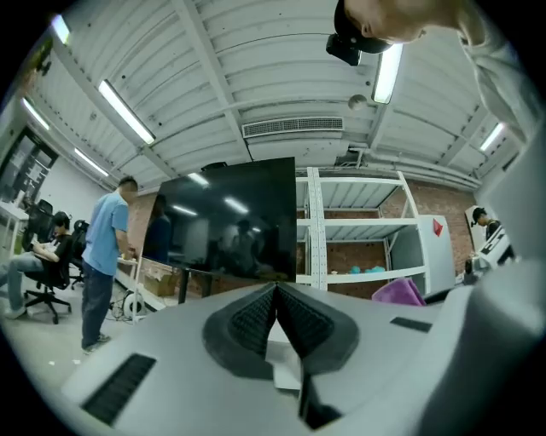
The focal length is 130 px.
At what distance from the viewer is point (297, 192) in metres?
1.336

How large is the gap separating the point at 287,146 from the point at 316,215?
3.669ft

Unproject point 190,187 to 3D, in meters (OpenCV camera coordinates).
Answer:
(-0.602, -0.237, 0.836)

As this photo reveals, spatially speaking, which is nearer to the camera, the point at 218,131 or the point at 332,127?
the point at 332,127

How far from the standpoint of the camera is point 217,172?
0.819 metres

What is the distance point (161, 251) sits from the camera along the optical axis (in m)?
0.723

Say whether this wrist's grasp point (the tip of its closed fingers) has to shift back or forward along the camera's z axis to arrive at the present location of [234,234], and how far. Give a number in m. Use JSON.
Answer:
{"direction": "forward", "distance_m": 0.537}

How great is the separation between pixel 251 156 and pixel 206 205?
1465 millimetres

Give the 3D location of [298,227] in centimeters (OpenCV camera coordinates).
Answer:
(20.5, 6.4, 103.6)

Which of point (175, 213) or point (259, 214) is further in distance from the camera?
point (175, 213)

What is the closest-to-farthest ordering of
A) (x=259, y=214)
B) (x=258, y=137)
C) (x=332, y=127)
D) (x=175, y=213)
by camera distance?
(x=259, y=214) < (x=175, y=213) < (x=332, y=127) < (x=258, y=137)

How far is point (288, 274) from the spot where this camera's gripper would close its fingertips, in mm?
471

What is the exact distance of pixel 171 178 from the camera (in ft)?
7.978

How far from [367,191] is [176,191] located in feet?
5.937

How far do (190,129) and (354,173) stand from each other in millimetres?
2688

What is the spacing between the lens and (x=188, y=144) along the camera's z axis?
1842 millimetres

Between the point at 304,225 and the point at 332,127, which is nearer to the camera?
the point at 304,225

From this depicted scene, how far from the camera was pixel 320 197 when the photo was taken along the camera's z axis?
103.0 centimetres

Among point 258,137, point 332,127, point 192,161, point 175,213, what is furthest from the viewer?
point 192,161

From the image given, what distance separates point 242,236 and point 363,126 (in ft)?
6.984

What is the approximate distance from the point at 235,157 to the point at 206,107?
96.7 centimetres

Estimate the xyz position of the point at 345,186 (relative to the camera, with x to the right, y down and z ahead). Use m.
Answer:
(0.719, -0.341, 1.167)

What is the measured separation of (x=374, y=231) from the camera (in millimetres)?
1130

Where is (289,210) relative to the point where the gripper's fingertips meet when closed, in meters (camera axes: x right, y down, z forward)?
(0.074, -0.099, 0.517)

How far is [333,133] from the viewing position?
134.6cm

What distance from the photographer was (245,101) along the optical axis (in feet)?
3.575

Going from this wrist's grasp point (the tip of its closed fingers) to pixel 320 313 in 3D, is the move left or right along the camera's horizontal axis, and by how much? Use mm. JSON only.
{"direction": "right", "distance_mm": 19}
